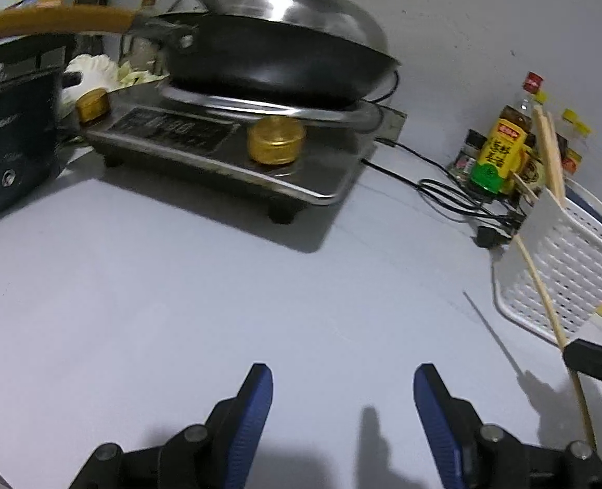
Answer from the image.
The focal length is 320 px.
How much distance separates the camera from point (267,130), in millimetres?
213 mm
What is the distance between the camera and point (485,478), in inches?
2.0 in
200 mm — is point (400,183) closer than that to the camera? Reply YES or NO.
NO
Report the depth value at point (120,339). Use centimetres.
16.1 cm
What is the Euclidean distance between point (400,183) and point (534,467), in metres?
0.432 m
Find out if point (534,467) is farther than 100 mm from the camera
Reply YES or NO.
NO
